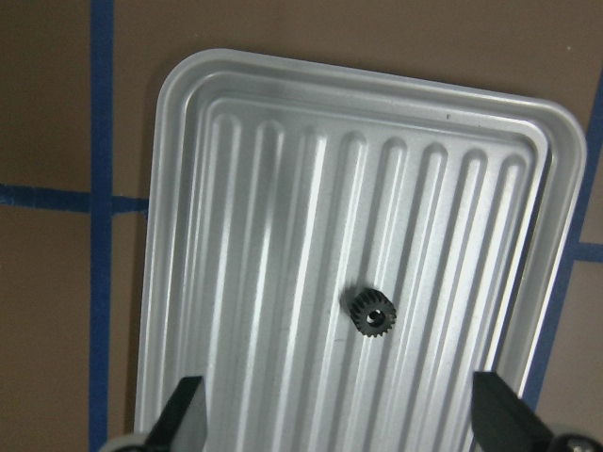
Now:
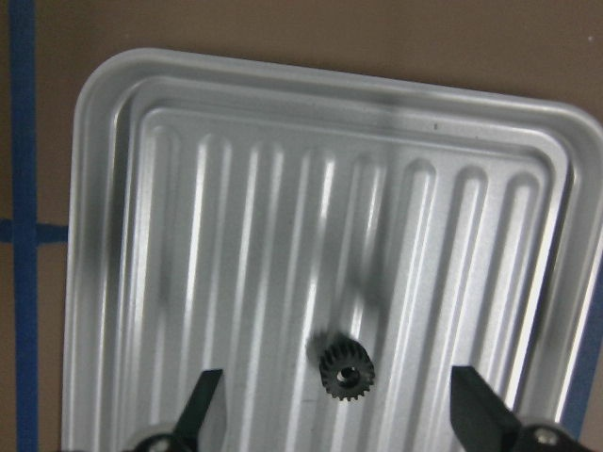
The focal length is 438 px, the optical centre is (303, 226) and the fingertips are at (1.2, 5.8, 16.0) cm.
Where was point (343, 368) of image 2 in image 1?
[371, 312]
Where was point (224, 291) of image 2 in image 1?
[274, 251]
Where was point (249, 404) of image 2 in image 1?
[291, 344]
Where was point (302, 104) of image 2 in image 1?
[342, 97]
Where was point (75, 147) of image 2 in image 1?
[156, 130]
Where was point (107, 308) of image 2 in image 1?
[174, 268]
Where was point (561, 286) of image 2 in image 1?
[539, 244]
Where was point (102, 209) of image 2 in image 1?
[174, 183]
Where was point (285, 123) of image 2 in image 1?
[329, 113]
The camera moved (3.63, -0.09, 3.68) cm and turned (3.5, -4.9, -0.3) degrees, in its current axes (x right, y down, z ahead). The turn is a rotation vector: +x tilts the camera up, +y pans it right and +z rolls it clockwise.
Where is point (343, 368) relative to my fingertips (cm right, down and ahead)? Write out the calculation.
Same point in image 1: (371, 312)
Lens distortion: small
Without the rotation = (371, 312) rotated by (-3.5, 4.9, 0.3) degrees = (411, 342)
Disparity in x = 411 − 343 = 68 px
Pixels from centre = 411 − 303 = 108 px
Depth = (focal length × move right − pixels from centre × move ahead) / disparity = (438 × 3.63 − 108 × 3.68) / 68 = (1589.94 − 397.44) / 68 = 1192.5 / 68 = 17.5 cm
Right of the camera = (x − centre x) × depth / focal length = (343 − 303) × 17.5 / 438 = 1.6 cm
Down from the camera = (y − centre y) × depth / focal length = (368 − 226) × 17.5 / 438 = 5.7 cm
Offset = (right, down, depth) − fingertips = (1.6, 5.7, 17.5) − (1.2, 5.8, 16.0) = (0.4, -0.1, 1.5) cm
Would closing now pinch that exact spot? maybe
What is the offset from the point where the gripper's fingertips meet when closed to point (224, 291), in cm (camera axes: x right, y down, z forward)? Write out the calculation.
Same point in image 1: (274, 251)
Lens distortion: small
Without the rotation = (274, 251) rotated by (-3.5, 4.9, 0.3) degrees = (311, 278)
Disparity in x = 311 − 224 = 87 px
Pixels from centre = 311 − 303 = 8 px
Depth = (focal length × move right − pixels from centre × move ahead) / disparity = (438 × 3.63 − 8 × 3.68) / 87 = (1589.94 − 29.44) / 87 = 1560.5 / 87 = 17.9 cm
Right of the camera = (x − centre x) × depth / focal length = (224 − 303) × 17.9 / 438 = -3.2 cm
Down from the camera = (y − centre y) × depth / focal length = (291 − 226) × 17.9 / 438 = 2.7 cm
Offset = (right, down, depth) − fingertips = (-3.2, 2.7, 17.9) − (1.2, 5.8, 16.0) = (-4.4, -3.1, 1.9) cm
Would closing now pinch that exact spot? no
